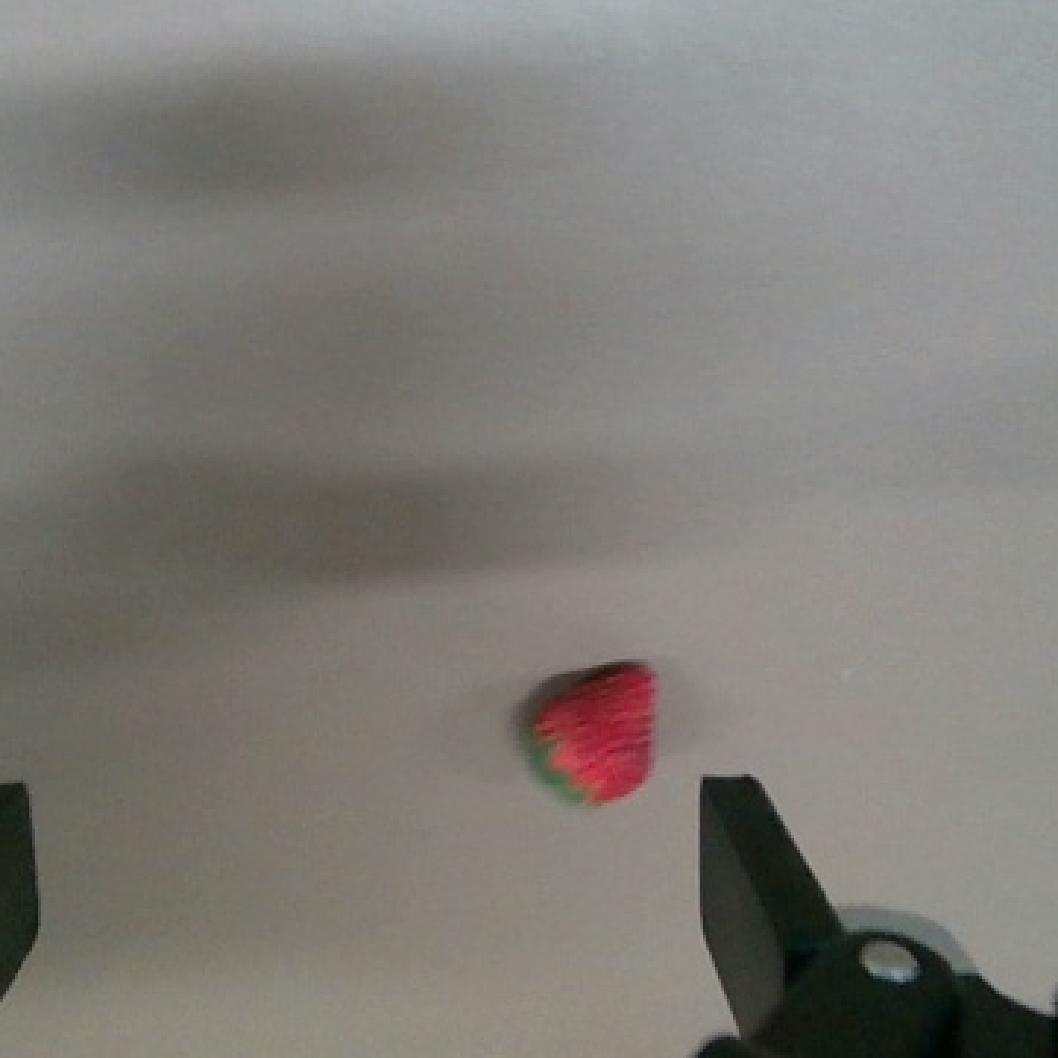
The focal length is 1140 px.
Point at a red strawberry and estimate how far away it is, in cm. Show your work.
Position in the image: (590, 734)
Edges: (592, 672), (592, 804)
Apparent span = 804 - 672 = 132 px
Real span: about 3.4 cm
Distance from the camera = focal length * real span / apparent span = 1140 * 3.4 / 132 = 29.4 cm
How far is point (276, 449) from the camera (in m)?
0.291
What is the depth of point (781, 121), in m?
0.263
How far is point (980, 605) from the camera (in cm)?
30.4
